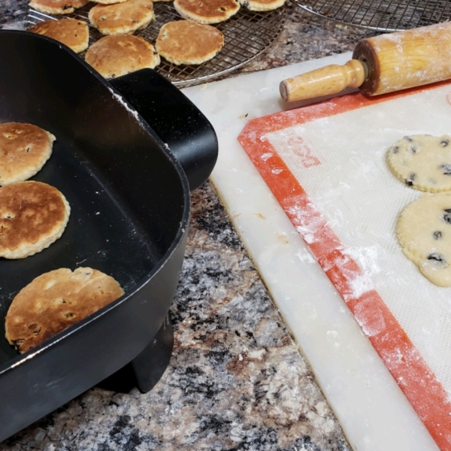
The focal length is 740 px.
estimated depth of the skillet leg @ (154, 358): 47.6 centimeters
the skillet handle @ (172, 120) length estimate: 9.0 centimeters
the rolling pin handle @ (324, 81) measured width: 2.4 centimeters
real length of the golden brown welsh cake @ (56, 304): 7.8 centimeters
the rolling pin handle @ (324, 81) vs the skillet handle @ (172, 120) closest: The skillet handle
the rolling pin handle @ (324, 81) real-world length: 7.9 centimeters
